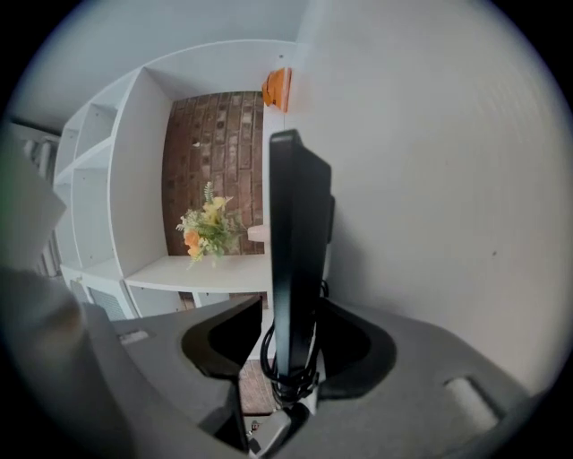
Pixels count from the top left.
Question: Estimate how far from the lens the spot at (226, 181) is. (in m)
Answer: around 0.534 metres

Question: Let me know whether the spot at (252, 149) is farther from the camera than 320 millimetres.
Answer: yes

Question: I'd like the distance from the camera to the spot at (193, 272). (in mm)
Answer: around 338 millimetres

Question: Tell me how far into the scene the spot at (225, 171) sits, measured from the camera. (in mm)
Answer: around 526 millimetres

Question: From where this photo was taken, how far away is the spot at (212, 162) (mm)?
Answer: around 510 millimetres

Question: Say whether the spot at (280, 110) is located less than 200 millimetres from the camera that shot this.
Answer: no

